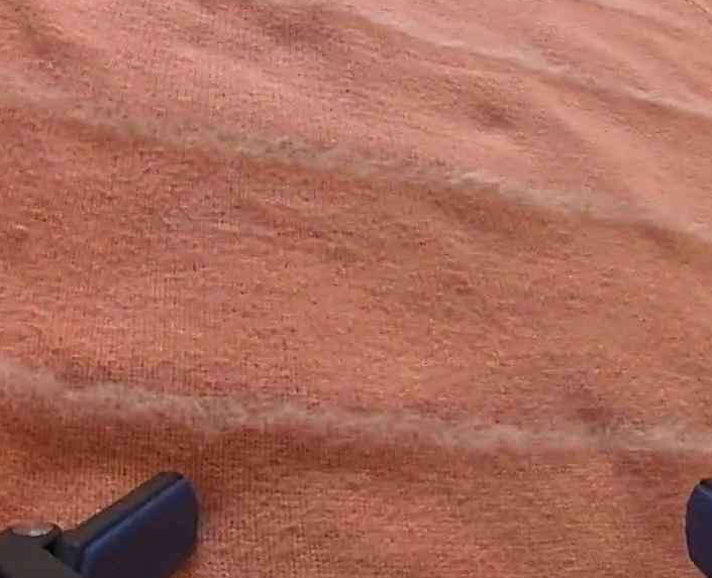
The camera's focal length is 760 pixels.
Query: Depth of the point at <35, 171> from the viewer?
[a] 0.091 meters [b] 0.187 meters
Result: b
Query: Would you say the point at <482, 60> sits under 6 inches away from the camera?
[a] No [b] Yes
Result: a
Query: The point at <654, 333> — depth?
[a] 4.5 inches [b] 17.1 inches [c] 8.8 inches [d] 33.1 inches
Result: c
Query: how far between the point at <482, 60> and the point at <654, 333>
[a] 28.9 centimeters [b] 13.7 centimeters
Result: b
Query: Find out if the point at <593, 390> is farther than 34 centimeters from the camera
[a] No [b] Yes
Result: a
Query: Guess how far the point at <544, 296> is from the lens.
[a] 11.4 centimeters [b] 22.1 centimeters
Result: b
